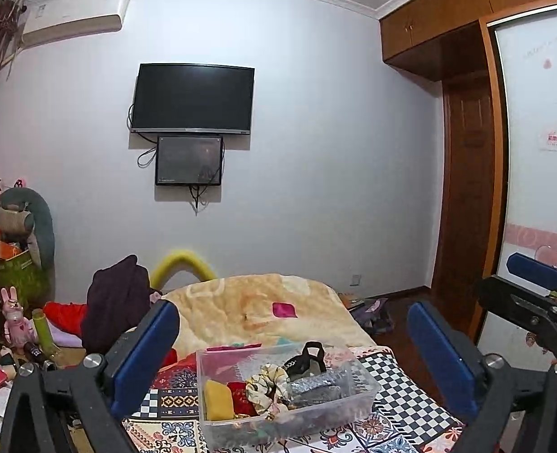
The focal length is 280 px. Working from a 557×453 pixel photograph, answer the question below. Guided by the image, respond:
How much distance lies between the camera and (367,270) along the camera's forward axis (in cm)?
212.3

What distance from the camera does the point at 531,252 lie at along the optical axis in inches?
36.31

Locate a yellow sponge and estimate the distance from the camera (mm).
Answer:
(218, 396), 318 mm

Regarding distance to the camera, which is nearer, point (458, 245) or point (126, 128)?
point (126, 128)

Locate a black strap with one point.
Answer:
(307, 358)

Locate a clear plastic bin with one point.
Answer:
(357,401)

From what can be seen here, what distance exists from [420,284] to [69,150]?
9.977 ft

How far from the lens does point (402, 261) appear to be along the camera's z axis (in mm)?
2235

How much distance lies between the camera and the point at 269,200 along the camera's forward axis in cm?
177.2

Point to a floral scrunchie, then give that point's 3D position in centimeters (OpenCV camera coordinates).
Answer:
[267,383], at (-1.9, 22.9, 35.9)

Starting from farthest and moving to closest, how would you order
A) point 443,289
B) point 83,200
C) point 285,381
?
point 443,289, point 83,200, point 285,381

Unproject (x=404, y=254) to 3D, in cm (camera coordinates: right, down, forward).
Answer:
(109.3, 24.4, 222.7)

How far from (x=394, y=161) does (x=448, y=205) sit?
661 mm

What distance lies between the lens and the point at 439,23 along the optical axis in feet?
3.999

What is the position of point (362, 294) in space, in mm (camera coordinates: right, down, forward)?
(680, 561, 2147)

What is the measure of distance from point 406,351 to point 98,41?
283.4 centimetres

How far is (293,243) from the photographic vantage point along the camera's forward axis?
1877mm

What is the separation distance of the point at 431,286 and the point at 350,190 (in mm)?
1298

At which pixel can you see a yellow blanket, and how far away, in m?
(258, 306), 0.941 m

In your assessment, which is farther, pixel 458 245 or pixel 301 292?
pixel 458 245

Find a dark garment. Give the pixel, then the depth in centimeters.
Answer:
(113, 301), 83.4 centimeters

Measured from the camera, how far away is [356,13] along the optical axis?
1.720 m

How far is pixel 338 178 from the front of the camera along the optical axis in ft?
6.222
